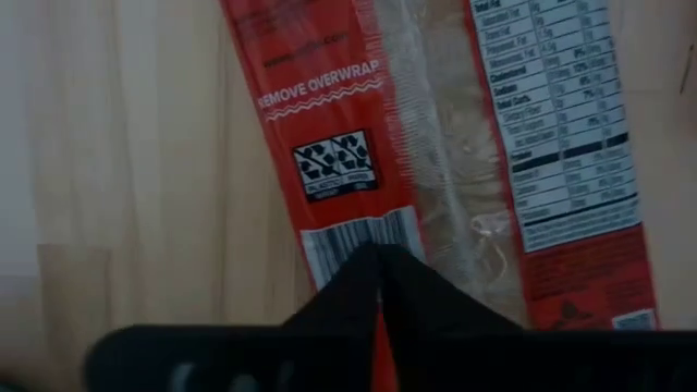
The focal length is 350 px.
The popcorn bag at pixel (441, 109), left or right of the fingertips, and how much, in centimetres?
1.6 right
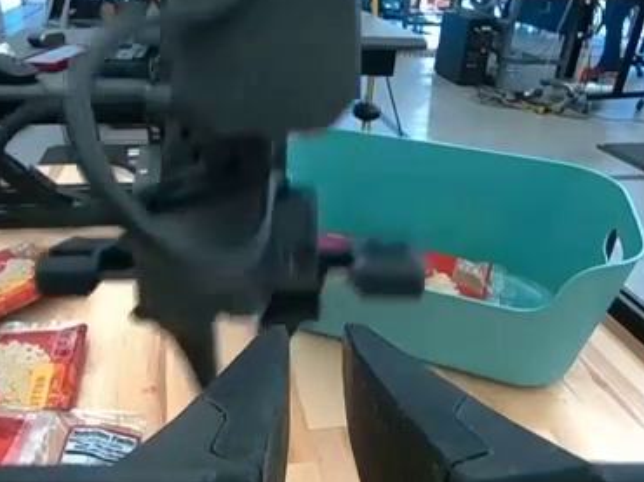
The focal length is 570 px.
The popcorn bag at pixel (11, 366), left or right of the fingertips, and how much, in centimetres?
18.7 left
